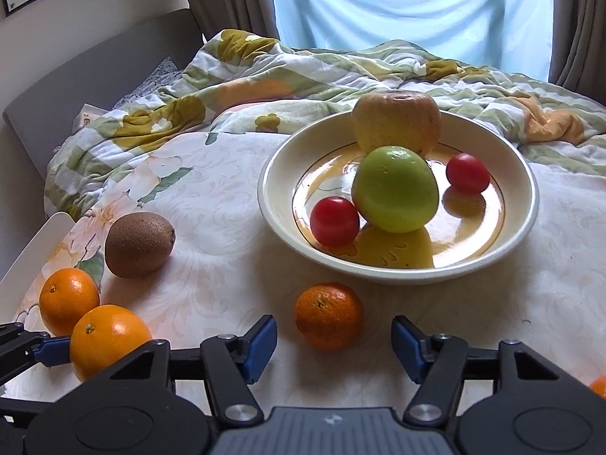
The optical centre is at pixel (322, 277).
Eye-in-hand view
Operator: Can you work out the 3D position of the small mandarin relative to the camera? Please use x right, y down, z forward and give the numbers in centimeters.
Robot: (-0.1, 3.3, 14.7)
